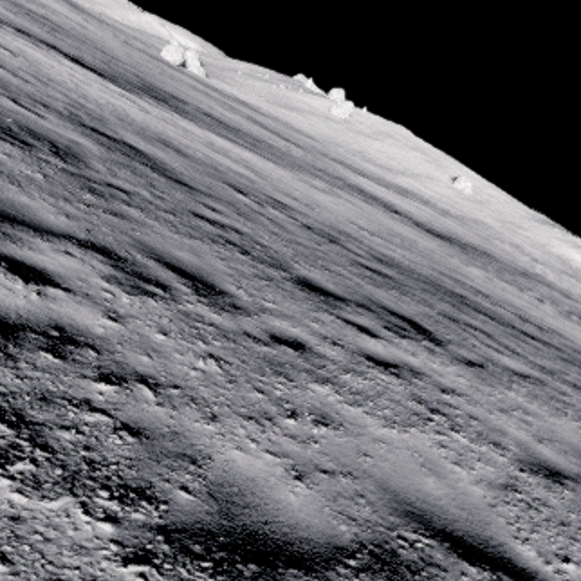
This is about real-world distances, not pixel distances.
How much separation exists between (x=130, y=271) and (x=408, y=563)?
3776mm

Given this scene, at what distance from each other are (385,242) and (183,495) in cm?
1569

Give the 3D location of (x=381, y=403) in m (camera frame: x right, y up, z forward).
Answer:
(0.91, -1.09, 5.46)

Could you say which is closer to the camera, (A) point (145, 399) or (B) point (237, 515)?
(B) point (237, 515)

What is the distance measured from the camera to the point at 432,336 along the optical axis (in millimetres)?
9074

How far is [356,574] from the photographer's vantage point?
301 centimetres

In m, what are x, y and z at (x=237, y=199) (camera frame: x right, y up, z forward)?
(-0.99, 1.90, 12.60)

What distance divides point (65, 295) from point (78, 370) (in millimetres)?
1108

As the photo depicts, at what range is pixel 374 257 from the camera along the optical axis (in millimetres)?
14171

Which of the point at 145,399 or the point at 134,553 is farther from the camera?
the point at 145,399

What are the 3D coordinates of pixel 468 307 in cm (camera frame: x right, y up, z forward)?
(445, -43, 1371)

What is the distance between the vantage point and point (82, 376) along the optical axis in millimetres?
3738

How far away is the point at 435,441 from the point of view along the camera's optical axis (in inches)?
203

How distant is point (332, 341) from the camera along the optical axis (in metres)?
6.57

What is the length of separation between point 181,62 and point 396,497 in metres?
80.7

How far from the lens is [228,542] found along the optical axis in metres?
2.87

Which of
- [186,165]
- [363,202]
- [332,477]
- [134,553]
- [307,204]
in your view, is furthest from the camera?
[363,202]

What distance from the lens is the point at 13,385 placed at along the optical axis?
3370 mm

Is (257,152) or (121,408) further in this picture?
(257,152)

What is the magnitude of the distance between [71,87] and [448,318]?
11.9 metres

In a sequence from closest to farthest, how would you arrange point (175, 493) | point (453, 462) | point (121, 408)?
point (175, 493) → point (121, 408) → point (453, 462)

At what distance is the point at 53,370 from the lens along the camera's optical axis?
366 centimetres

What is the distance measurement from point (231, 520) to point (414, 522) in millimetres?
1364
